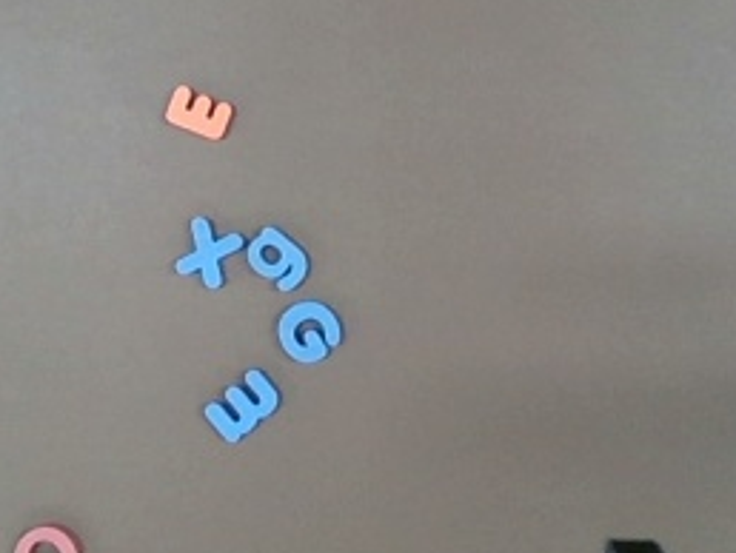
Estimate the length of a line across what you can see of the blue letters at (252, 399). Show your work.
True size ≈ 3.8 cm
Edge pixels: (218, 429), (272, 383)
Size in the image = √((272 - 218)² + (429 - 383)²) = 71 px
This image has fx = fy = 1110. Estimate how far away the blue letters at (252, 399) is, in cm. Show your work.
Distance from the camera = focal length · true size / size in the image = 1110 · 3.8 / 71 = 59.4 cm
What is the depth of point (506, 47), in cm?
60.0
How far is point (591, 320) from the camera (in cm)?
60.1
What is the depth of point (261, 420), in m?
0.594
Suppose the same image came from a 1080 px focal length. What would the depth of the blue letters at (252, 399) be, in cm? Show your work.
Distance from the camera = focal length · true size / size in the image = 1080 · 3.8 / 71 = 57.8 cm
